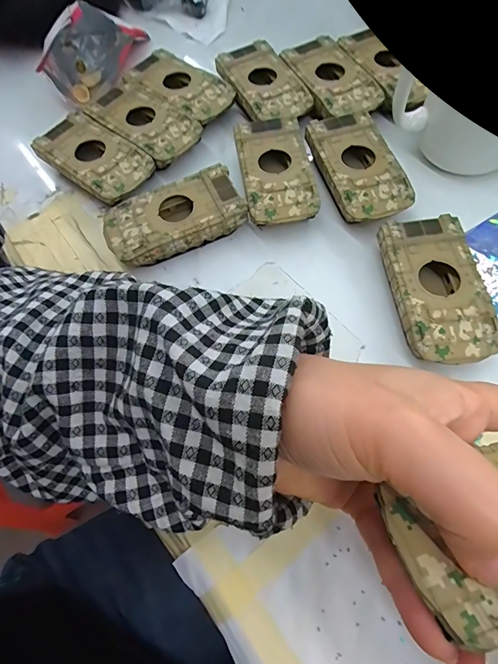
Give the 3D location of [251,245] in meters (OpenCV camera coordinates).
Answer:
(0.002, -0.064, 0.280)

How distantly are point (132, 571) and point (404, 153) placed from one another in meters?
0.413

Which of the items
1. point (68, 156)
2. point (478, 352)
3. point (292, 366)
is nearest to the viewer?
point (292, 366)

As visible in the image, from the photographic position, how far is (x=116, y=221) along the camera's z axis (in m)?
0.268

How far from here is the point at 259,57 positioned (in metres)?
0.331

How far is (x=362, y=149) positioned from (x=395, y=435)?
253 mm

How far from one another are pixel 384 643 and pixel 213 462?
13.5cm

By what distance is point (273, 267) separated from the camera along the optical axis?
270 millimetres

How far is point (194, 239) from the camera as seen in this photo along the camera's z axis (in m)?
0.262

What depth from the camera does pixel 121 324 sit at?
0.157 meters

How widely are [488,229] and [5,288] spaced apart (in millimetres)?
314

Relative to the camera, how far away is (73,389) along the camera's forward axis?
15.9 centimetres

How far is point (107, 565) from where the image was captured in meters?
0.330

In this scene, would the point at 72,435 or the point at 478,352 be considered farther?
the point at 478,352

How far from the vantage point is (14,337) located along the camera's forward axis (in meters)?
0.177

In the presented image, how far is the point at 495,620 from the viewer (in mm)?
101

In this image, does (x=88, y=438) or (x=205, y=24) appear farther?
(x=205, y=24)

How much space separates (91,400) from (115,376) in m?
0.016

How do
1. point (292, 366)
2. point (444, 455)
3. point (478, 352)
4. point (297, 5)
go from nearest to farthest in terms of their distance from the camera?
point (444, 455), point (292, 366), point (478, 352), point (297, 5)

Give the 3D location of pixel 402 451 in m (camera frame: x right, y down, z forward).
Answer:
(0.040, 0.031, 0.099)

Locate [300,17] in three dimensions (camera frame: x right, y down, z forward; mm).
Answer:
(60, -363, 438)

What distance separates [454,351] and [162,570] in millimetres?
300

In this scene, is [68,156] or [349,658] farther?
[68,156]
